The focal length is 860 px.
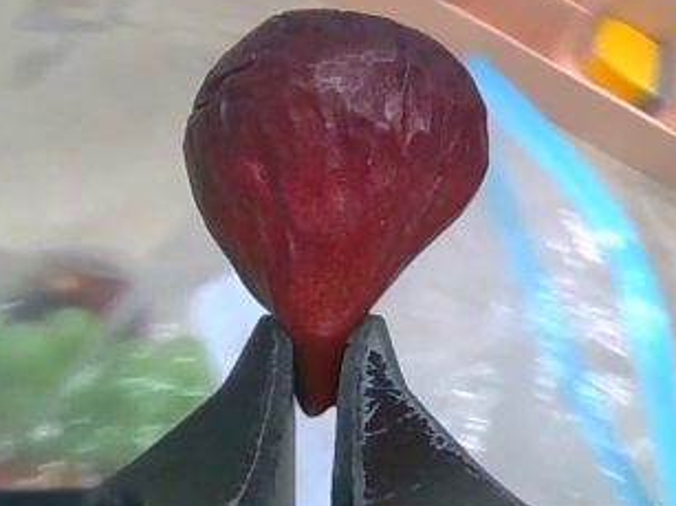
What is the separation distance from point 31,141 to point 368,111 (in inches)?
11.04

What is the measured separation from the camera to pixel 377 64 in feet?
0.414

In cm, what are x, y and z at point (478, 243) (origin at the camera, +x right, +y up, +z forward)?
(7.6, 0.6, 46.2)

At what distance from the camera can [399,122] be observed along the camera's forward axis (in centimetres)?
12.5

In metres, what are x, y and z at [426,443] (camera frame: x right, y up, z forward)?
(0.009, -0.020, 0.091)

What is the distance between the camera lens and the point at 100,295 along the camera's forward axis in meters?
0.290

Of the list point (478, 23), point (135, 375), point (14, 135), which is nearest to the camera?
point (135, 375)

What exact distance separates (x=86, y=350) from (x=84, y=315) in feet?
0.047

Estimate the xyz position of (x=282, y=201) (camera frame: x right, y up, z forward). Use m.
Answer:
(-0.008, 0.008, 0.125)

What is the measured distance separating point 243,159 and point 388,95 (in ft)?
0.077

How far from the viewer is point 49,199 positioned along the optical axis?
0.363 m

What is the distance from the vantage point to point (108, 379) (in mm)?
267

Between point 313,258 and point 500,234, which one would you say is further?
point 500,234

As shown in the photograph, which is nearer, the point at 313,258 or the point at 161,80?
the point at 313,258

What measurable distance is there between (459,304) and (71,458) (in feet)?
0.762

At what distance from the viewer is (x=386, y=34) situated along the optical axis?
0.131m

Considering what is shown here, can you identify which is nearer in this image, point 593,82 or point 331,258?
point 331,258

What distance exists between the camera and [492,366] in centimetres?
43.8

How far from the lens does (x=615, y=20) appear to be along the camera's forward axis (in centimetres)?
50.7

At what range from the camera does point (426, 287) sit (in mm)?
435

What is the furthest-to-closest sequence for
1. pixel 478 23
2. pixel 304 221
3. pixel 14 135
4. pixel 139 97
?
pixel 478 23
pixel 139 97
pixel 14 135
pixel 304 221

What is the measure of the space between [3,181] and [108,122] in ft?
0.180

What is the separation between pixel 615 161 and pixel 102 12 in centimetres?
32.2
